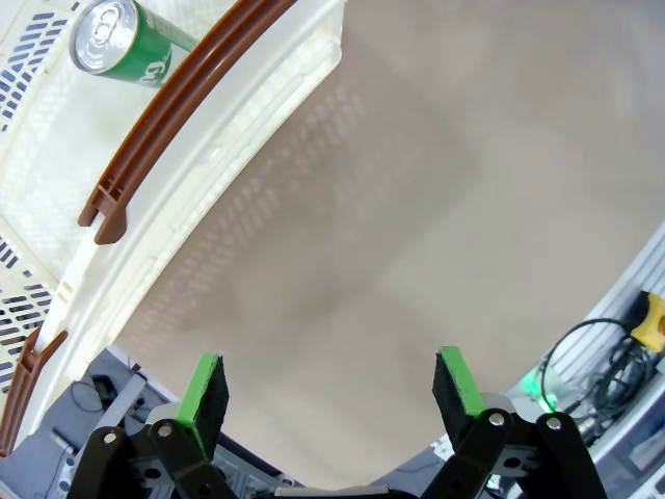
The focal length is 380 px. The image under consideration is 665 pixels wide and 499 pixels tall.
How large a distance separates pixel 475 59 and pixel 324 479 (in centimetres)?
49.5

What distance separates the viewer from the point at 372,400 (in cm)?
38.1

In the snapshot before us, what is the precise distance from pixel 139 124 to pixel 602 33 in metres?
0.423

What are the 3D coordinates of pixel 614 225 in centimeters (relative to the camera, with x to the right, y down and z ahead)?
(30.6, -3.4, 32.4)

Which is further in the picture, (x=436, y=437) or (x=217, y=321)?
(x=436, y=437)

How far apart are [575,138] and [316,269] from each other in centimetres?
28.4

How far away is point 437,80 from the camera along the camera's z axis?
0.956ft

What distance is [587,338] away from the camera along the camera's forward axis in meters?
0.513

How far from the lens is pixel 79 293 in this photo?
144 millimetres

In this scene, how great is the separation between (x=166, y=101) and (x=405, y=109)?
0.236m

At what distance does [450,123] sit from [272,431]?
1.215 feet

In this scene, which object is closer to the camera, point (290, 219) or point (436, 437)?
point (290, 219)

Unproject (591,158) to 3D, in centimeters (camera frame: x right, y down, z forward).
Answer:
(26.2, -9.8, 30.6)

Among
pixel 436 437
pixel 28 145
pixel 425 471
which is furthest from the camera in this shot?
pixel 425 471

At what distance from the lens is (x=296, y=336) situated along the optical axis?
1.178 feet

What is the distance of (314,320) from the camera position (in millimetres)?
354

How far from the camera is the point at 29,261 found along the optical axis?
0.327 metres

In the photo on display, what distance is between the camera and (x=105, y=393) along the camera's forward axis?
1329mm

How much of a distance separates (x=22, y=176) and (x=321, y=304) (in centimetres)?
36.2

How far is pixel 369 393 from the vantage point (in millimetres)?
378

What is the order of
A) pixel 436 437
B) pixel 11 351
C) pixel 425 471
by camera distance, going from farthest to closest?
pixel 425 471, pixel 436 437, pixel 11 351

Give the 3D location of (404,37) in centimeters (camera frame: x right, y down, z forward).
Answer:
(6.3, -18.7, 28.1)

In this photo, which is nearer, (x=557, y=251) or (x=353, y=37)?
(x=353, y=37)
